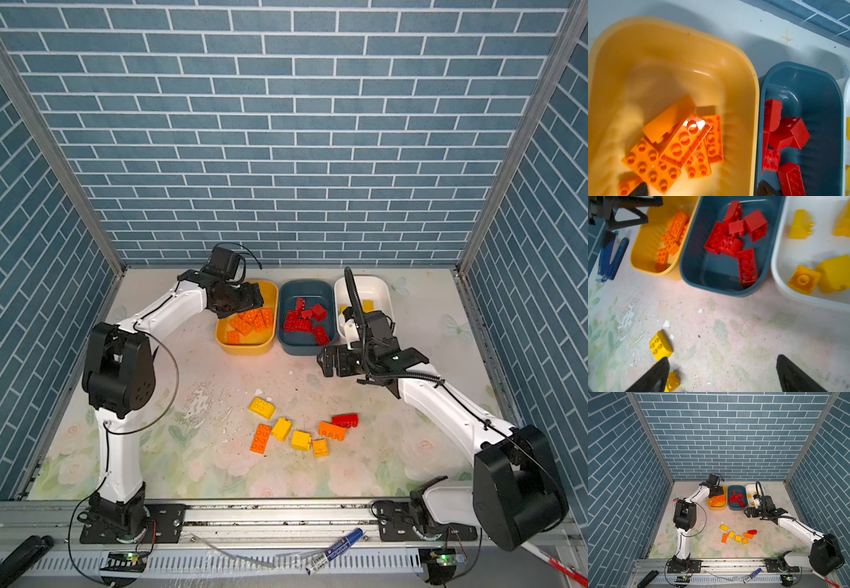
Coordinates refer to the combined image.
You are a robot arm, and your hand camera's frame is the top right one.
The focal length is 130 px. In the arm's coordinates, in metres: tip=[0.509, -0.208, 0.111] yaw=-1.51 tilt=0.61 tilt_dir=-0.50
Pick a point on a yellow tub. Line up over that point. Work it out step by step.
Yellow tub: pixel (611, 65)
Where the gripper would land: (681, 157)
Offset right in the picture ≈ -0.071 m
Offset up in the picture ≈ 0.092 m
Picture right, in the arm's axes = (cos(yaw), sin(yaw)) = (cos(-1.51), sin(-1.51)) = (0.061, -0.998)
Picture up, in the arm's axes = (-sin(yaw), cos(yaw)) = (0.998, 0.061)
Move = offset right × picture right + offset up × picture up = -0.071 × (0.061, -0.998) + 0.092 × (0.998, 0.061) = (0.087, 0.076) m
New position = tip + move = (0.509, -0.208) + (0.087, 0.076) = (0.596, -0.132) m
Distance to move = √(0.087² + 0.076²) = 0.116 m
Lined up already (within 0.02 m)? 0.116 ≥ 0.02, so no
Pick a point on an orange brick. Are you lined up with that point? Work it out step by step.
Orange brick: pixel (669, 118)
Where the gripper would land: (681, 157)
Offset right in the picture ≈ -0.014 m
Offset up in the picture ≈ 0.045 m
Picture right, in the arm's axes = (cos(yaw), sin(yaw)) = (cos(-1.51), sin(-1.51)) = (0.061, -0.998)
Picture up, in the arm's axes = (-sin(yaw), cos(yaw)) = (0.998, 0.061)
Move = offset right × picture right + offset up × picture up = -0.014 × (0.061, -0.998) + 0.045 × (0.998, 0.061) = (0.044, 0.017) m
New position = tip + move = (0.509, -0.208) + (0.044, 0.017) = (0.553, -0.191) m
Distance to move = √(0.044² + 0.017²) = 0.047 m
Lined up (within 0.02 m)? 0.047 ≥ 0.02, so no
